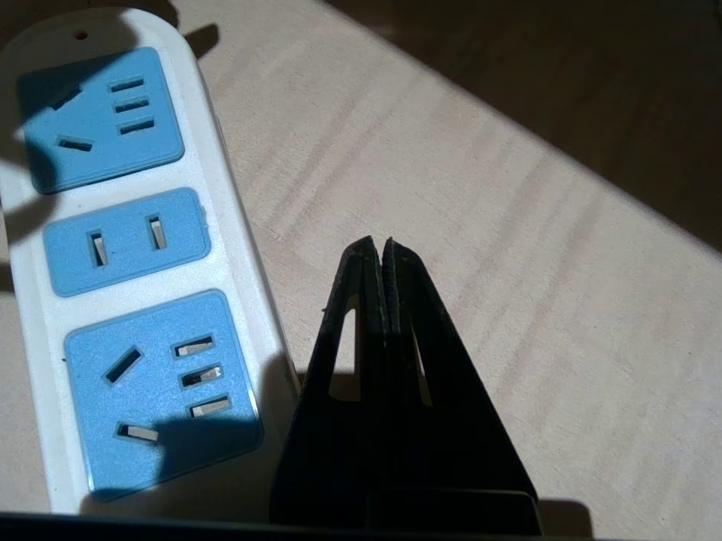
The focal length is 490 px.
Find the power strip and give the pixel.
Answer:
(122,248)

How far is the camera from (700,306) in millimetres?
167

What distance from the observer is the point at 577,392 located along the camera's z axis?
15.1cm

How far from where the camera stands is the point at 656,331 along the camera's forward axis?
0.16 m

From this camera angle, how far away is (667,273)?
16.9cm
